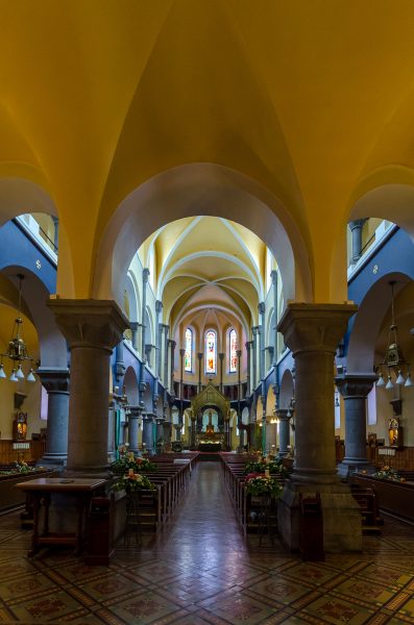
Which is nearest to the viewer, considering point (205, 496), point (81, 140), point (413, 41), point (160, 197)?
point (413, 41)

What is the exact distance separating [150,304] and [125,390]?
20.8ft

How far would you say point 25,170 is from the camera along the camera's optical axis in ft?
31.1

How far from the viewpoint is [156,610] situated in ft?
18.7

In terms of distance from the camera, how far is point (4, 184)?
996cm

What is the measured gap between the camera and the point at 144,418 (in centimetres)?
2986

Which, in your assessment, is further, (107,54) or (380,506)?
(380,506)

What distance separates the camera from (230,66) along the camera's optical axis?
8133 millimetres

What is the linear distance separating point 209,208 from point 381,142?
4.14 m

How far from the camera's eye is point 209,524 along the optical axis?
11117 millimetres

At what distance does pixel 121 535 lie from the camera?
9.30 metres

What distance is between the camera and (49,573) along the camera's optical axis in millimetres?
7043

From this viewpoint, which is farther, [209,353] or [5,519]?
[209,353]

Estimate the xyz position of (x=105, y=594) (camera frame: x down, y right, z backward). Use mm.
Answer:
(3154, -1131, -6215)

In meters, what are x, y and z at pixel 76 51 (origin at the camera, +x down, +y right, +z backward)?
(-3.56, -1.78, -7.59)

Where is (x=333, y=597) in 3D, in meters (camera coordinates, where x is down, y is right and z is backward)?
(3.15, 1.40, -6.15)

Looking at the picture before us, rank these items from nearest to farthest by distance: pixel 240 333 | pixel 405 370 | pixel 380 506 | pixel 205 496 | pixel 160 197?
1. pixel 160 197
2. pixel 380 506
3. pixel 205 496
4. pixel 405 370
5. pixel 240 333

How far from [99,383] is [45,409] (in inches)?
727

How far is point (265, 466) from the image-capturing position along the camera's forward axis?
11.2 metres

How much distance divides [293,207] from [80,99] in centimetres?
399

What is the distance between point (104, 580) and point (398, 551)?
14.9ft

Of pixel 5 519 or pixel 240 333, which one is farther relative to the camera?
pixel 240 333

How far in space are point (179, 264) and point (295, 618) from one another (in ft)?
83.3
